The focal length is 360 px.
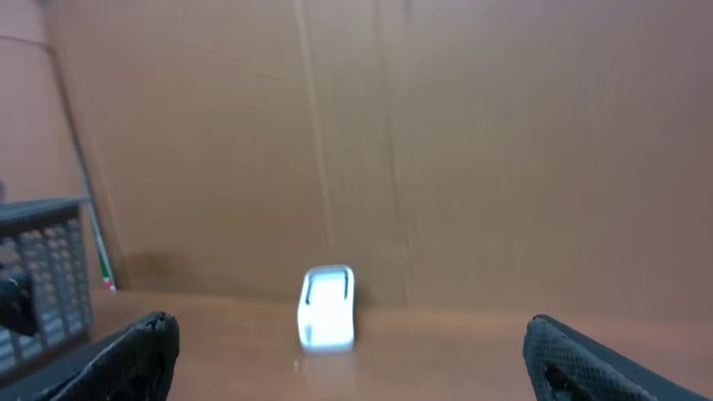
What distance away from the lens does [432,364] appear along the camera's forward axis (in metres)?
0.508

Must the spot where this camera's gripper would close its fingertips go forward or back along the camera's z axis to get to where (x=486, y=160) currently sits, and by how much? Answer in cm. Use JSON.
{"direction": "forward", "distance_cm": 48.3}

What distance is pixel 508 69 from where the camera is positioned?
536 mm

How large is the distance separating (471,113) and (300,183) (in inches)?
13.43

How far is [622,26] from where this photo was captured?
1.559ft

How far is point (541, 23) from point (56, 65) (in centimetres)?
109.9

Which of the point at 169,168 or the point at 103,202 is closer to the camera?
the point at 169,168

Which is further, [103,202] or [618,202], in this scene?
[103,202]

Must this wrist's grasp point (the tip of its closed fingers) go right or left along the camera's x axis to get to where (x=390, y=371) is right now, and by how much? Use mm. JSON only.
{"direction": "right", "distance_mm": 52}

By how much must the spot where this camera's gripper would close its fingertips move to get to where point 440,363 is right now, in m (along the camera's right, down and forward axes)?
(0.123, 0.197, 0.411)

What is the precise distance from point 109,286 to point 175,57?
2.312 ft

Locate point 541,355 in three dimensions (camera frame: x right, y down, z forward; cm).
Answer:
(4.5, 3.8, 8.6)

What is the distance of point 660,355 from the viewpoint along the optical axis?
1.512 ft

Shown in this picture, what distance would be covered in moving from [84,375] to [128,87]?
37.29 inches

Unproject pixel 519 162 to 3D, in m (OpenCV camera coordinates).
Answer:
(0.258, -0.057, 0.559)

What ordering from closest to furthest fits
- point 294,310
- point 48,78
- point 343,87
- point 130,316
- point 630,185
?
point 630,185
point 343,87
point 294,310
point 130,316
point 48,78

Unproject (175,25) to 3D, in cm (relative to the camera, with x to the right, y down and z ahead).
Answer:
(-36.7, -35.9, 73.9)

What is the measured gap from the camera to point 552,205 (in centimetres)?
55.7

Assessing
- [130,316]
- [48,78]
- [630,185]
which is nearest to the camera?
[630,185]

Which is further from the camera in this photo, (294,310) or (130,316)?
(130,316)

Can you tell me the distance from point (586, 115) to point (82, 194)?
1198mm

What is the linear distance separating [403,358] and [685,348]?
36.7cm

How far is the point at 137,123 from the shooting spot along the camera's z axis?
0.847 meters

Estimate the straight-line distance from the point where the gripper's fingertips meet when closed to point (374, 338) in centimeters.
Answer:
53.5

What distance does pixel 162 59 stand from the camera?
2.540 ft

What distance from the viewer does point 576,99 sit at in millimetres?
513

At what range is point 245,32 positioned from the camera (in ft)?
2.237
